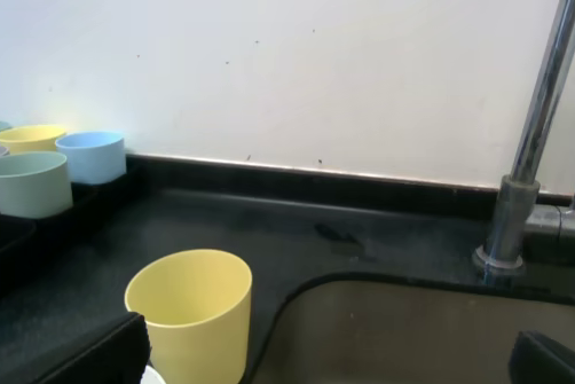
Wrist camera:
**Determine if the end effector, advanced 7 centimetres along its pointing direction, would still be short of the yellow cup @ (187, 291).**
Yes.

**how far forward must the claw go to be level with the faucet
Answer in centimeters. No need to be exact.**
Estimated 27 centimetres.

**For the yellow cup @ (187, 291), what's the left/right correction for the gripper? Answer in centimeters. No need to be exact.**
11 centimetres to the left or so.

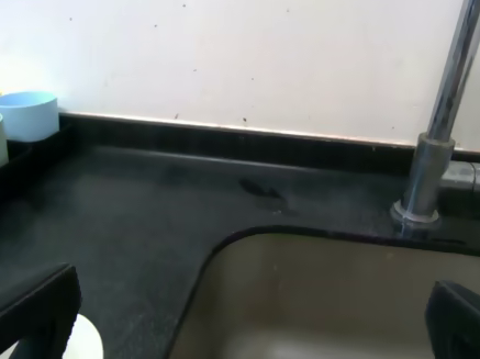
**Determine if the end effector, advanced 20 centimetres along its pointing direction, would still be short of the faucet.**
Yes.

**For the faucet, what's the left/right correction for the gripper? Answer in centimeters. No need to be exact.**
19 centimetres to the right or so.

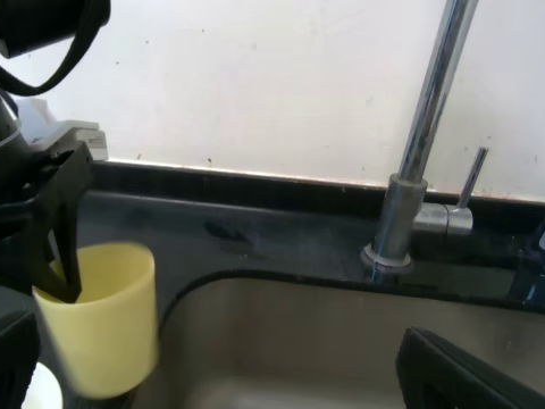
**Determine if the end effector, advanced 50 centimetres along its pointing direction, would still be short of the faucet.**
No.

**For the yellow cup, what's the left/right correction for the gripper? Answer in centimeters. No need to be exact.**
7 centimetres to the left or so.

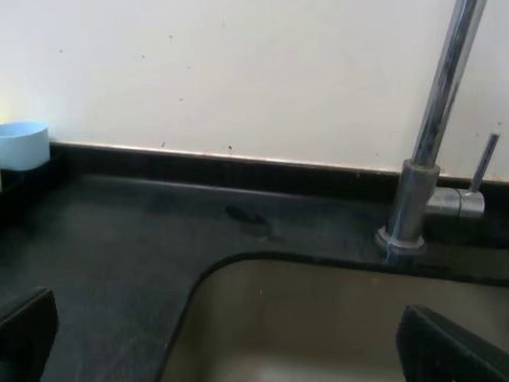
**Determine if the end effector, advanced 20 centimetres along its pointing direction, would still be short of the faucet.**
Yes.

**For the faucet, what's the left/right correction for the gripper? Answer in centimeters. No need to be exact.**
20 centimetres to the right or so.

